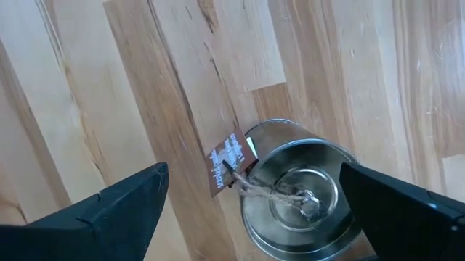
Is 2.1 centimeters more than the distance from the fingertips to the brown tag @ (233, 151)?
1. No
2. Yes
1.
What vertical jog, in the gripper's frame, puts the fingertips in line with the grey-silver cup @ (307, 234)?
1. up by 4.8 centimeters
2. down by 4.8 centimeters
2.
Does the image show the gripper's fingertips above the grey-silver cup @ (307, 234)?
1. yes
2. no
1.
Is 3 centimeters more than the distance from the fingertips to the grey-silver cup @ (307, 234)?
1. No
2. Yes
1.
